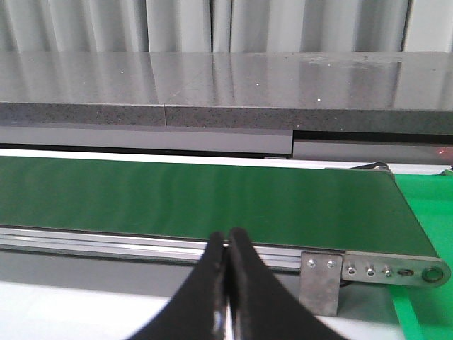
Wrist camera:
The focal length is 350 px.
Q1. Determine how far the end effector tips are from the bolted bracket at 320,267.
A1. around 0.205 metres

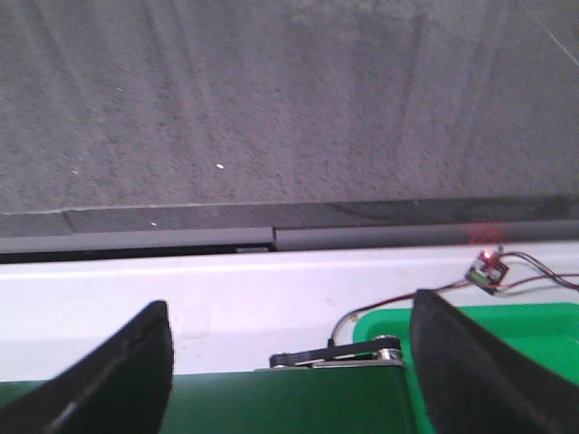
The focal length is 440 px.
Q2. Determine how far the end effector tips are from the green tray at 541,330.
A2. around 0.437 metres

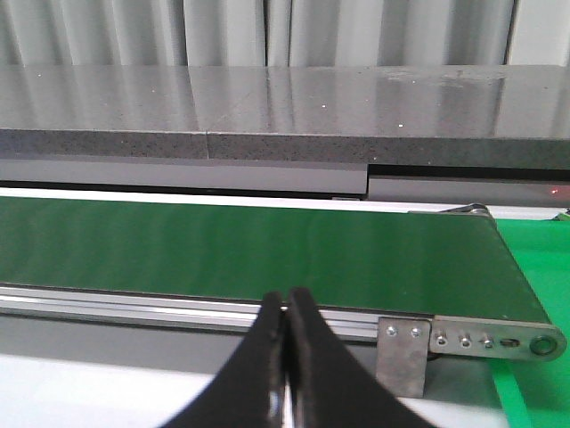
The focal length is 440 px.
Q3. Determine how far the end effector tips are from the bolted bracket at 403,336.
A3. around 0.205 metres

